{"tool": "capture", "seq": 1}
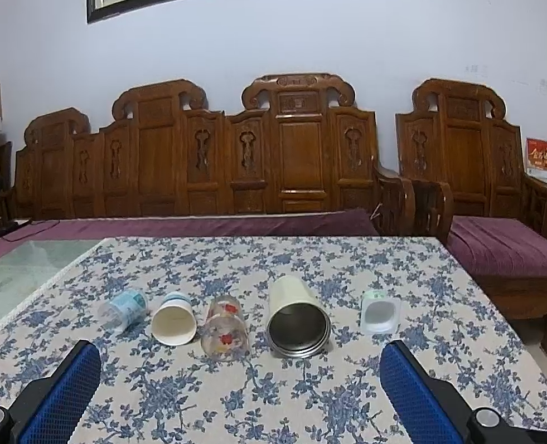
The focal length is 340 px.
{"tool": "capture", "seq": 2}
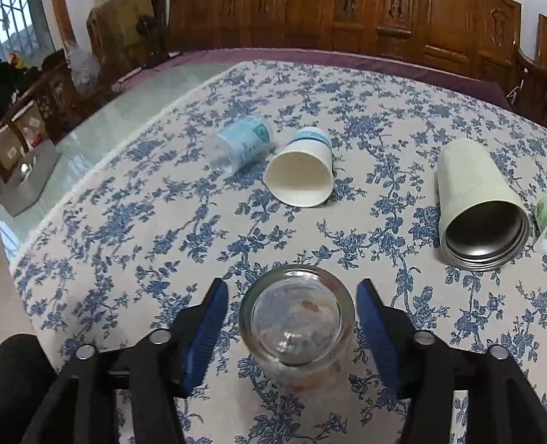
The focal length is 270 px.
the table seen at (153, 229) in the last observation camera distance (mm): 307
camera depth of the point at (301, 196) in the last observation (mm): 296
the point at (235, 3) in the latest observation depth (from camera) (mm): 1196
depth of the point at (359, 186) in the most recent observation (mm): 310
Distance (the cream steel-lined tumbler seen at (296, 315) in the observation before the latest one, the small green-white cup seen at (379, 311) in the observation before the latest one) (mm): 138
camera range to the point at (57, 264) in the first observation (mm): 823
